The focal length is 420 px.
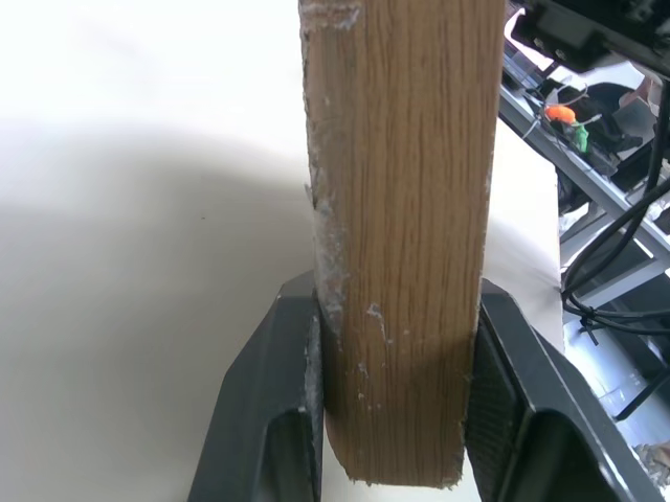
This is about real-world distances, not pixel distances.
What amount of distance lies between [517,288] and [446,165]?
0.785 ft

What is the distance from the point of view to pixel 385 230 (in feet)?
0.21

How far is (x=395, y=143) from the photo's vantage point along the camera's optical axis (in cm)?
6.1

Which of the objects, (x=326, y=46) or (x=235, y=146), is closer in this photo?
(x=326, y=46)

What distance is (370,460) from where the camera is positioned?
7.6 cm

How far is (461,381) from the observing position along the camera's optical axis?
69mm

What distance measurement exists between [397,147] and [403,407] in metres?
0.04

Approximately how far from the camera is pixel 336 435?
77mm

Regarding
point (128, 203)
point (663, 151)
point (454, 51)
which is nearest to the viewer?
point (454, 51)

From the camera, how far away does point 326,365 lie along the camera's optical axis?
0.235 feet

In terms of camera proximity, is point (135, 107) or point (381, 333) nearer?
point (381, 333)

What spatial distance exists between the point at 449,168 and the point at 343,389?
0.04m

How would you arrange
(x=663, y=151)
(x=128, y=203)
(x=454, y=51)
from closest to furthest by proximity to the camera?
(x=454, y=51), (x=128, y=203), (x=663, y=151)

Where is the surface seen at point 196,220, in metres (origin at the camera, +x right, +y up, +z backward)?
(-0.049, 0.011, -0.145)

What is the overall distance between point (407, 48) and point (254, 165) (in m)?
0.13

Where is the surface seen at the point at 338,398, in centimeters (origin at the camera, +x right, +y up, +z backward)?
(0.1, -2.6, -7.2)

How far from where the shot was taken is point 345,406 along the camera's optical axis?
7.2cm

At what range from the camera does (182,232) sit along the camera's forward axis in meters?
0.14

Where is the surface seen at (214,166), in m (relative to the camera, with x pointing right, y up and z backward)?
(-0.049, 0.035, -0.167)

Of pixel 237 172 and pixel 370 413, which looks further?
pixel 237 172

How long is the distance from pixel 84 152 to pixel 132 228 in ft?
0.11

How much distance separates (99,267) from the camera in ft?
0.38

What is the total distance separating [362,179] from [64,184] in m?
0.11
